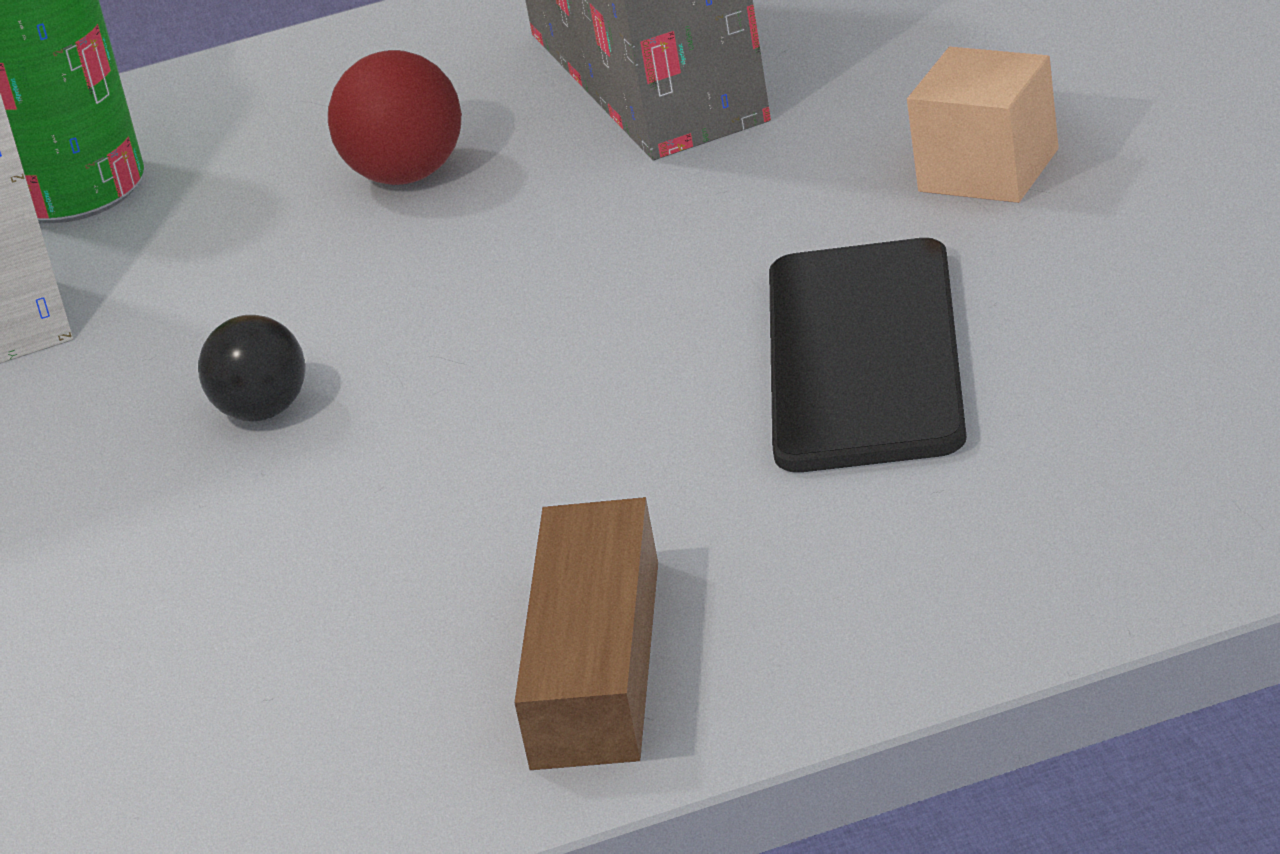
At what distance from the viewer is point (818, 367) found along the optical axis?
1.263m

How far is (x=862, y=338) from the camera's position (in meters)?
1.275

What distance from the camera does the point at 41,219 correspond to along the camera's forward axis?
1473mm

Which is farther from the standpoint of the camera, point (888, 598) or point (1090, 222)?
point (1090, 222)

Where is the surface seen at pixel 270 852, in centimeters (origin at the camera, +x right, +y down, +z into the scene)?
(-12.3, 14.2, 108.4)

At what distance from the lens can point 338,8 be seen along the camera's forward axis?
350.3cm

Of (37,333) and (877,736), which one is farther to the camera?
(37,333)

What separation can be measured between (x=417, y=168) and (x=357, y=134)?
1.22 inches

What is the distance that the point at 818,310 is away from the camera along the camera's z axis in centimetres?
129.8

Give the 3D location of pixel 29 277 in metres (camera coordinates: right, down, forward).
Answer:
(-0.256, -0.063, 1.365)

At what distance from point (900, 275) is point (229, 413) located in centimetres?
27.4

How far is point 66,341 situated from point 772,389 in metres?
0.323

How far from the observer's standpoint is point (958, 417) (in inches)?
48.00

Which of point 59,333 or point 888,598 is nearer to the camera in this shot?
point 888,598

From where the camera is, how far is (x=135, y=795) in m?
1.120

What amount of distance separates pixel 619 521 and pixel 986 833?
1135 mm

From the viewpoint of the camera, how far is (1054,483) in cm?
118.9
